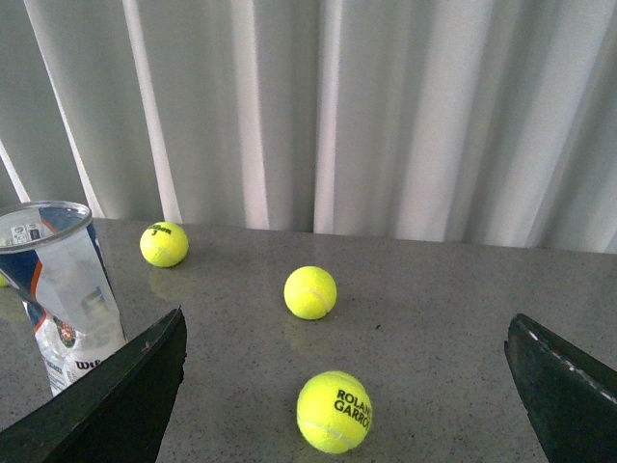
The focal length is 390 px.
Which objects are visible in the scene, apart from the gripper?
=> Tennis balls, a clear labelled container, a grey surface and a pale curtain
What is the distance that the fingertips are from the can near (59, 289), in m? No need to be exact.
=> 0.24 meters.
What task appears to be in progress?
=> Possibly picking up tennis balls to place in the container
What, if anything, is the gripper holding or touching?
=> The gripper does not appear to be holding anything.
